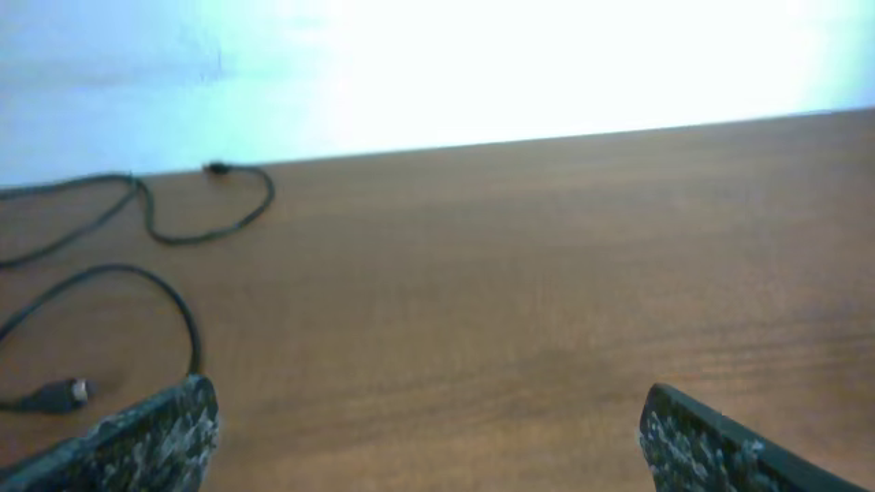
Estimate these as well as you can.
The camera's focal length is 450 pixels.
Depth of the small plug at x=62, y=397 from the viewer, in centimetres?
29.4 cm
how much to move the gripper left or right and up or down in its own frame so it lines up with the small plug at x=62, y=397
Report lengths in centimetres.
25.3 cm left / 14.7 cm down
